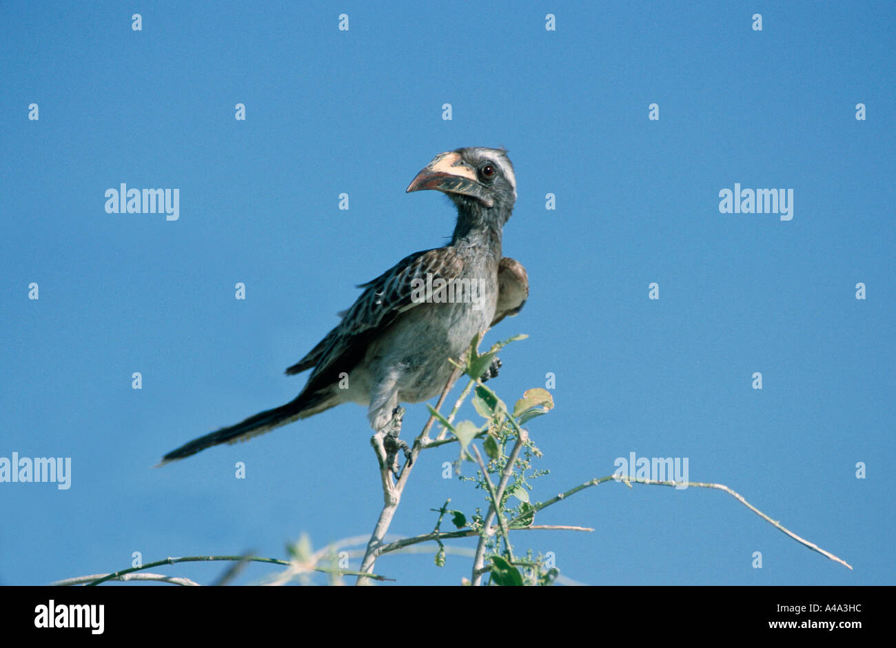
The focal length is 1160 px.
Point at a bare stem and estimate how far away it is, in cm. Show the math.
Position in the image: (398, 490)
Edges: (355, 584), (455, 367)
Apparent size = √((455 − 355)² + (584 − 367)²) = 239 px
True size ≈ 22.3 cm
Depth = focal length × true size / apparent size = 1160 × 22.3 / 239 = 108.2 cm
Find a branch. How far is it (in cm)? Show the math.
Position in the image: (690, 485)
Edges: (513, 520), (851, 566)
Apparent size = √((851 − 513)² + (566 − 520)²) = 341 px
True size ≈ 25.5 cm
Depth = focal length × true size / apparent size = 1160 × 25.5 / 341 = 86.7 cm
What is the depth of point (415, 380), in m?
1.519
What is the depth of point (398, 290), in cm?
154.0
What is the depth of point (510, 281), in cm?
160.9
